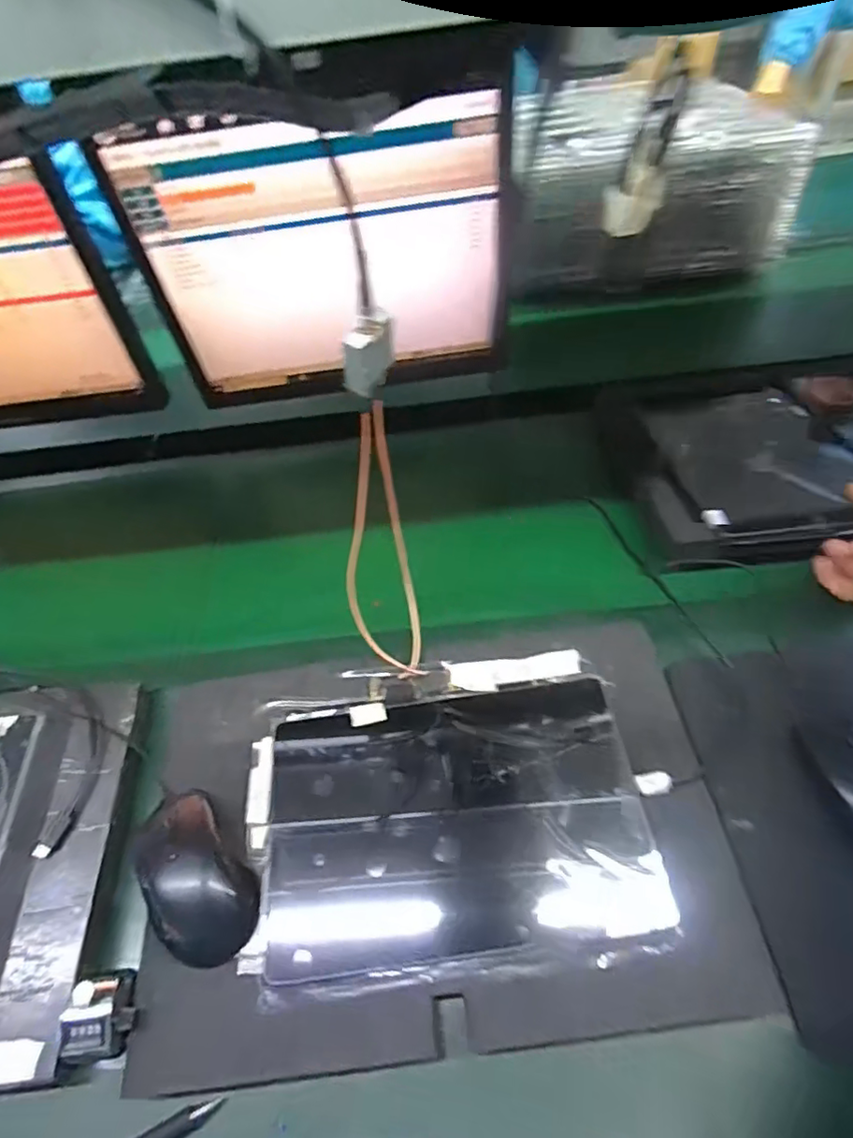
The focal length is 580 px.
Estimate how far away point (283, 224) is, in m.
0.578
